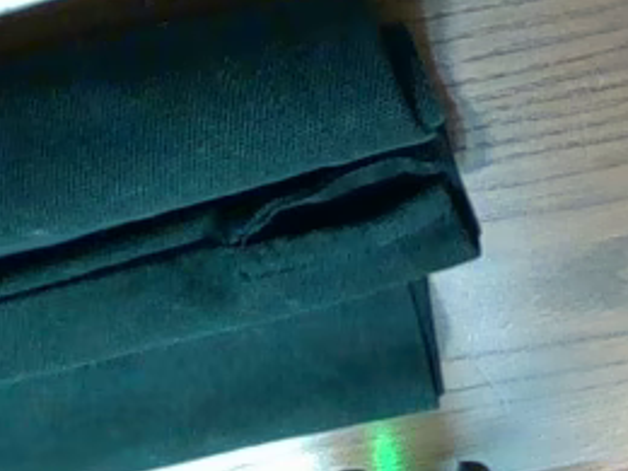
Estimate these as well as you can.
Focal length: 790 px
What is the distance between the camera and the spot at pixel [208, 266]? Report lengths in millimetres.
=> Approximately 173 millimetres.
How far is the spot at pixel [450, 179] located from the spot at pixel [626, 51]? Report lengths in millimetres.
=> I get 48 millimetres.
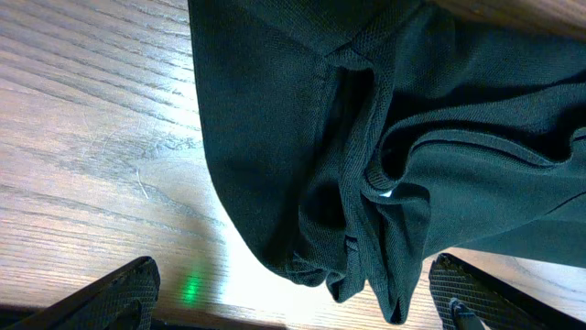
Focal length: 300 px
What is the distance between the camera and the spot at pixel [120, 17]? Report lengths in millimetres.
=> Approximately 132 millimetres.
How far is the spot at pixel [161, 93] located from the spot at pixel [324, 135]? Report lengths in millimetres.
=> I get 86 millimetres.
